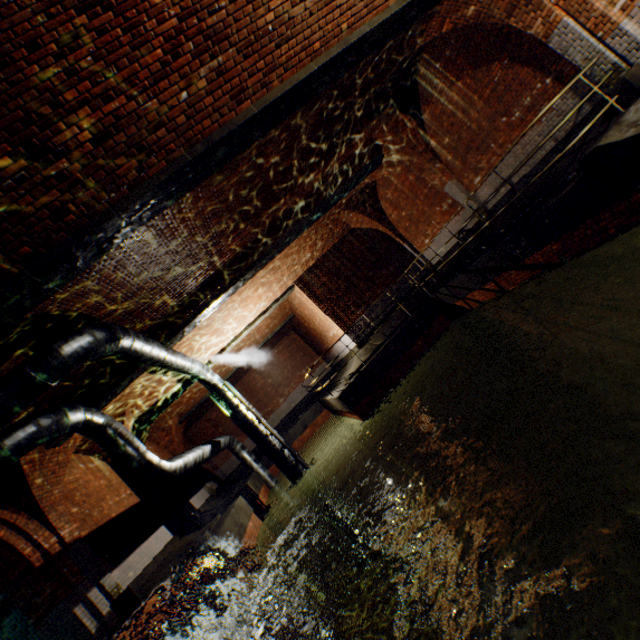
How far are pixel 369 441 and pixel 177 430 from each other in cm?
956

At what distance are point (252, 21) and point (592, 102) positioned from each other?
6.99m

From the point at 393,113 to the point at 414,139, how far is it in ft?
4.11

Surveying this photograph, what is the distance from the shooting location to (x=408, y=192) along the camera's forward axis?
1340cm

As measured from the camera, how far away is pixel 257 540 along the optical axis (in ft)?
35.9

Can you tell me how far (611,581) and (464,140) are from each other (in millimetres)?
10537

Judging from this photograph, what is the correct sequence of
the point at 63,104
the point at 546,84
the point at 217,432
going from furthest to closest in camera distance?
1. the point at 217,432
2. the point at 546,84
3. the point at 63,104

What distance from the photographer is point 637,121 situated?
209 inches

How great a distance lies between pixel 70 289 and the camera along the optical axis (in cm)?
567

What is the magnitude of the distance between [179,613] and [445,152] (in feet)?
42.9

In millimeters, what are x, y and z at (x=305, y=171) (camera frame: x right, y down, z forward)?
(-355, -3777, 9026)

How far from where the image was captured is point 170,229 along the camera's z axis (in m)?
6.57

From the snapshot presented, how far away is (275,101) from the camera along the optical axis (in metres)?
5.43

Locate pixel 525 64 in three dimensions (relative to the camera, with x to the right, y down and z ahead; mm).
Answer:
(4472, -5561, 7491)

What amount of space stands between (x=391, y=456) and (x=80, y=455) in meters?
10.6

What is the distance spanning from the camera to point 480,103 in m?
8.84

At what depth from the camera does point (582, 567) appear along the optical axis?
6.87m

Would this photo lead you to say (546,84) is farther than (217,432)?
No

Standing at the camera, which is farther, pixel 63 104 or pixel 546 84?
pixel 546 84

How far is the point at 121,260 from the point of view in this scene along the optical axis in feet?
20.1

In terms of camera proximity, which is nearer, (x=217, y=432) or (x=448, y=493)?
(x=448, y=493)

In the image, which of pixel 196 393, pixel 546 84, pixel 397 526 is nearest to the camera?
pixel 546 84

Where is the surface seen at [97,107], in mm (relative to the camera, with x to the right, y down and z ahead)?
(-2423, -2324, 3969)
